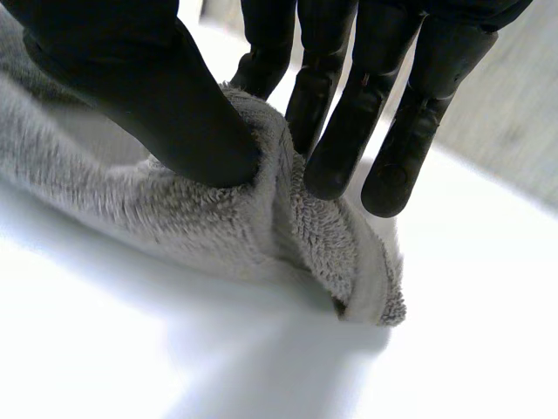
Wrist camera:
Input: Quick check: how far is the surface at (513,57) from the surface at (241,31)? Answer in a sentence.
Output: The estimated distance from the surface at (241,31) to the surface at (513,57) is 23.1 in.
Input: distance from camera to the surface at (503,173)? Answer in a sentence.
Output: The picture puts the surface at (503,173) at a depth of 21.6 in.
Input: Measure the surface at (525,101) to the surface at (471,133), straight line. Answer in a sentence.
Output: A string stretched from the surface at (525,101) to the surface at (471,133) would measure 3.3 in.
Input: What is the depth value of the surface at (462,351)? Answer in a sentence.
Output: Seen from the camera, the surface at (462,351) lies at a depth of 9.9 in.
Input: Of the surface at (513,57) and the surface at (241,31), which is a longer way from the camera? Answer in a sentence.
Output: When the surface at (513,57) and the surface at (241,31) are compared by camera distance, the farther is the surface at (241,31).
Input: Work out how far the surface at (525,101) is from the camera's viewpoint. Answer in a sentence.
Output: The surface at (525,101) sits 20.1 in from the camera.
